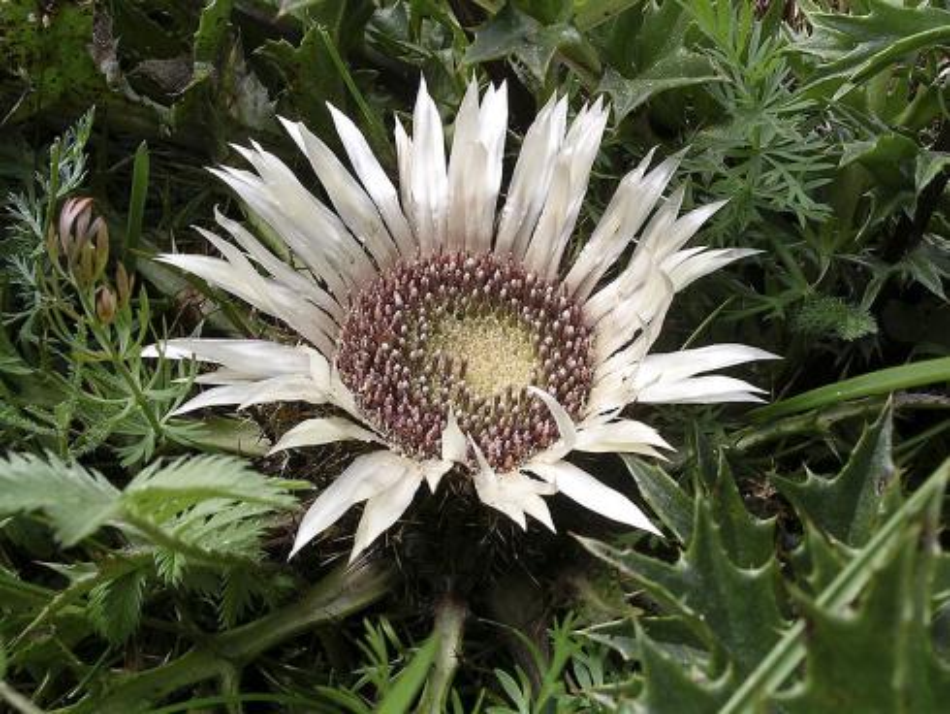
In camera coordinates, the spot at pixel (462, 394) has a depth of 34.2 centimeters.
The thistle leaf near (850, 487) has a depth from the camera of 28.7 centimeters.
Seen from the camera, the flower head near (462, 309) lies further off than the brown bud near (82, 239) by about 6.8 centimeters.
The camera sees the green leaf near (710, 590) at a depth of 26.9 centimeters.
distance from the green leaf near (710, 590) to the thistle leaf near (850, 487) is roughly 3.1 centimeters
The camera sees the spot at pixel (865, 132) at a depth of 33.6 centimeters.
